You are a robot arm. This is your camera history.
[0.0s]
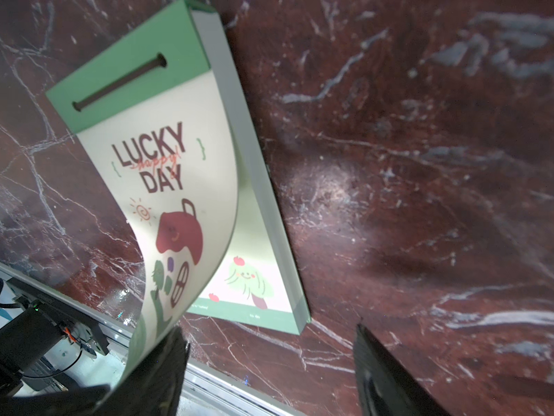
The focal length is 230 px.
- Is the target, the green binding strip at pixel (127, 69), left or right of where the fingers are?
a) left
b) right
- a) left
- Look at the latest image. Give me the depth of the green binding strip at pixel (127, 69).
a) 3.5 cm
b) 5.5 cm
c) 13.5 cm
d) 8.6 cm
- d) 8.6 cm
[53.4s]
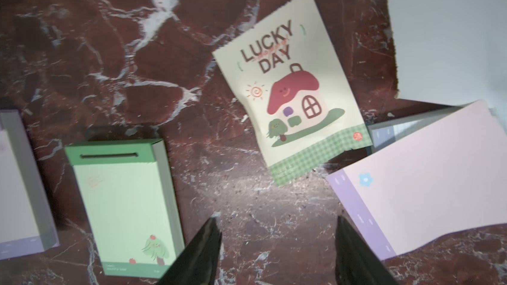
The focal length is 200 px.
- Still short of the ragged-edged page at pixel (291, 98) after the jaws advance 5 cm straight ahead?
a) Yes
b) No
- a) Yes
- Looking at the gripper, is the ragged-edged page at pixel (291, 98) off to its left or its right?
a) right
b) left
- a) right
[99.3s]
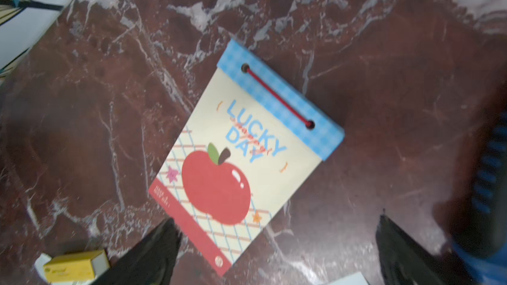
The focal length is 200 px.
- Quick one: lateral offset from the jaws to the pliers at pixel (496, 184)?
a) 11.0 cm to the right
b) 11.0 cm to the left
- a) 11.0 cm to the right
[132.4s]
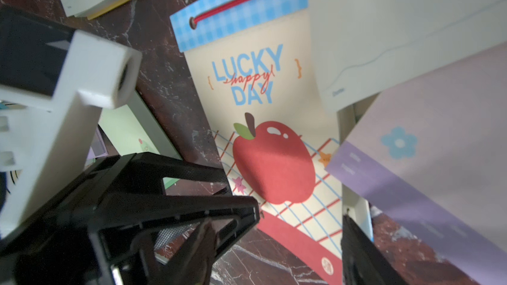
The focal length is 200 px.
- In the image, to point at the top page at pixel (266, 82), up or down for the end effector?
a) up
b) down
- a) up
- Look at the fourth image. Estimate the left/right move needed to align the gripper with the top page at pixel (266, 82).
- 0.5 cm to the left.
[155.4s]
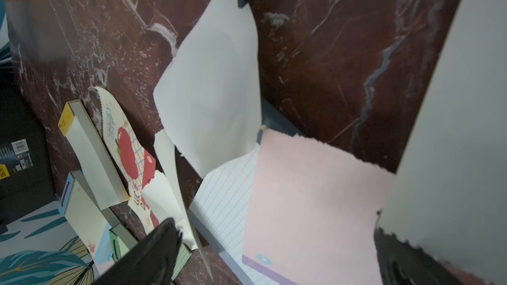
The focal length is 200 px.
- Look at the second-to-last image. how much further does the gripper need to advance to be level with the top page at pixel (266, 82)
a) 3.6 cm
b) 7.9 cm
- a) 3.6 cm
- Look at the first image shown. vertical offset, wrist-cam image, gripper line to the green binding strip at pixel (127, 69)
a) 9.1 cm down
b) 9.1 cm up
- b) 9.1 cm up
